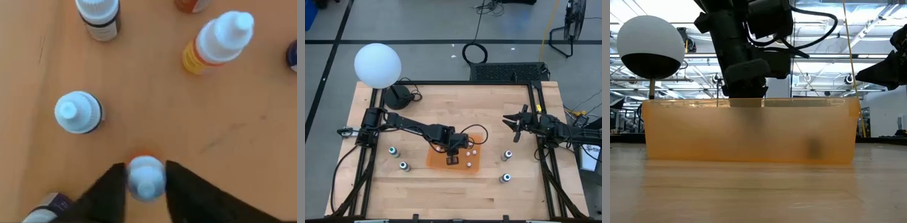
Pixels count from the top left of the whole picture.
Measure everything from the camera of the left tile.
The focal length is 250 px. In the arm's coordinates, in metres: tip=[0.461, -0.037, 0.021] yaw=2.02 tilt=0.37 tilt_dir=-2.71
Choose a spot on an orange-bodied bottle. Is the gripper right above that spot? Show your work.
Orange-bodied bottle: at (146, 175)
Going straight down, the gripper lands at: (143, 168)
Gap right in the image ≈ -0.001 m
Gap up in the image ≈ 0.000 m
Image right, in the arm's axes = (cos(yaw), sin(yaw)) = (cos(2.02), sin(2.02)) = (-0.434, 0.901)
Image up, in the arm's axes = (-sin(yaw), cos(yaw)) = (-0.901, -0.434)
Move = gap right * image right + gap up * image up = -0.001 * (-0.434, 0.901) + 0.000 * (-0.901, -0.434) = (0.000, -0.001) m
Goal = tip + move = (0.461, -0.037) + (0.000, -0.001) = (0.461, -0.038) m
Distance to move = sqrt(0.000^2 + (-0.001)^2) = 0.001 m
Lined up (within 0.02 m)? 0.001 < 0.02, so yes
